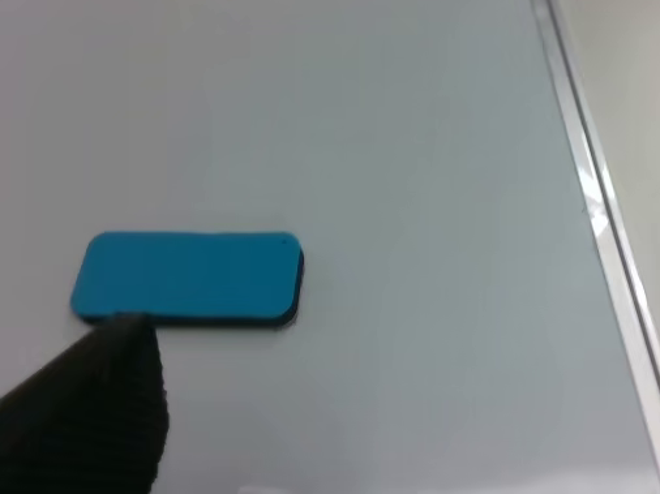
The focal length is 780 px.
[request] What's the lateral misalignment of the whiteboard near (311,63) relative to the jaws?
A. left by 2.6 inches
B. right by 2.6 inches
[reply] A. left by 2.6 inches
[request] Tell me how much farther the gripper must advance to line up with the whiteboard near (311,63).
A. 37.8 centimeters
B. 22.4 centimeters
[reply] A. 37.8 centimeters
